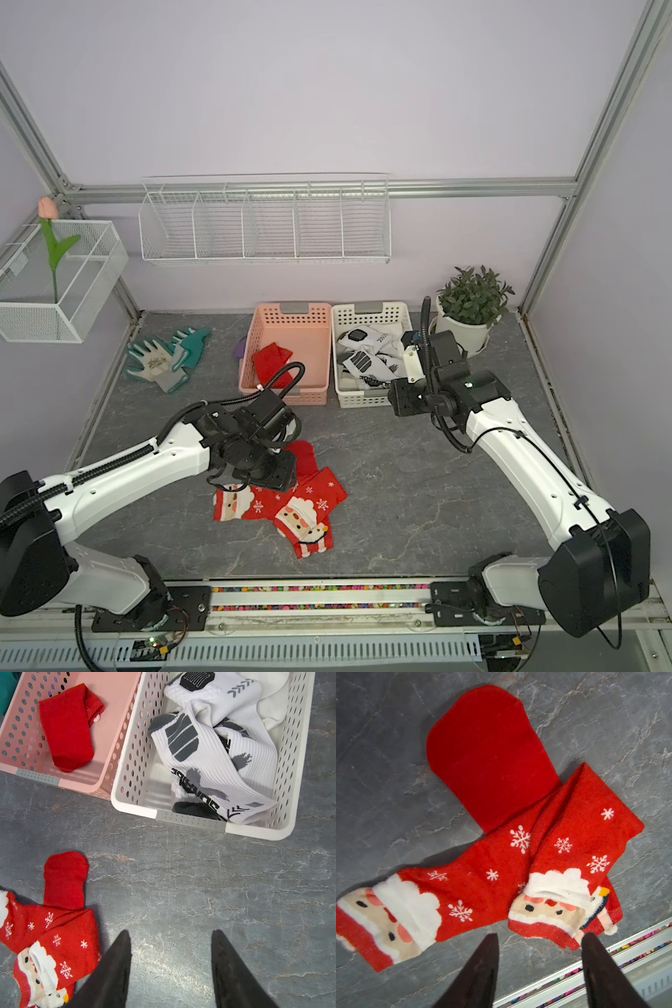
Please determine whether the spot at pixel column 548, row 722 is closer to the camera than the spot at pixel column 669, row 821. Write 1 for yes and 0 for no.
1
Which would the camera see as farther away: the spot at pixel column 469, row 973 or the spot at pixel column 466, row 870? Use a full sentence.
Between the spot at pixel column 469, row 973 and the spot at pixel column 466, row 870, the greater distance from the camera belongs to the spot at pixel column 466, row 870.
What's the depth of the red Santa socks @ column 573, row 846 in this frame? Use a full sentence.
Measured from the camera, the red Santa socks @ column 573, row 846 is 6.3 inches away.
Please report the distance between the lens and the spot at pixel column 573, row 883. Use a full sentence.
The scene depth at the spot at pixel column 573, row 883 is 6.9 inches.
